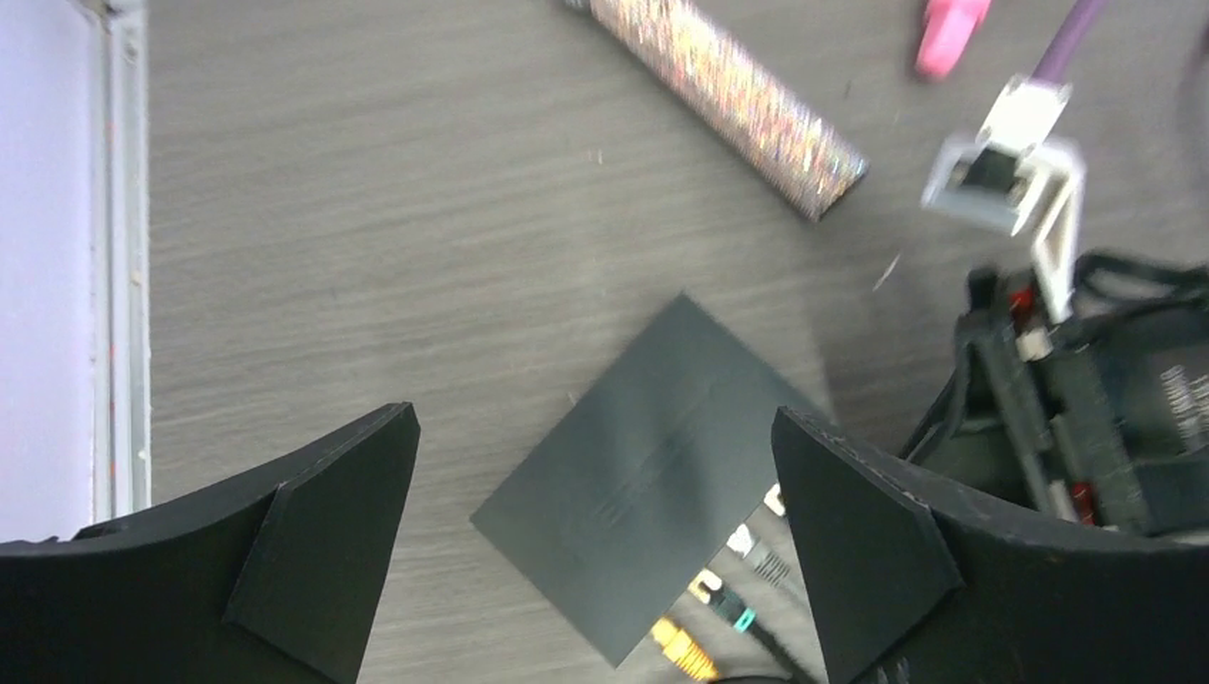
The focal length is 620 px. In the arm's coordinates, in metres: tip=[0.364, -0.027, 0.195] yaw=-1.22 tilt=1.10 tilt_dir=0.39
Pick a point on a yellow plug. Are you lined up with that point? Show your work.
Yellow plug: pixel (686, 654)
Going straight down, the gripper lands at: (624, 453)
Gap right in the picture ≈ 0.028 m
Gap up in the picture ≈ -0.095 m
Picture right, in the arm's axes = (cos(yaw), sin(yaw)) = (cos(-1.22), sin(-1.22)) = (0.344, -0.939)
Picture up, in the arm's axes = (-sin(yaw), cos(yaw)) = (0.939, 0.344)
Move = gap right · picture right + gap up · picture up = 0.028 · (0.344, -0.939) + (-0.095) · (0.939, 0.344) = (-0.080, -0.059) m
Target = tip + move = (0.364, -0.027) + (-0.080, -0.059) = (0.284, -0.086) m
Distance to move = √((-0.080)² + (-0.059)²) = 0.099 m
Lined up (within 0.02 m)? 0.099 ≥ 0.02, so no
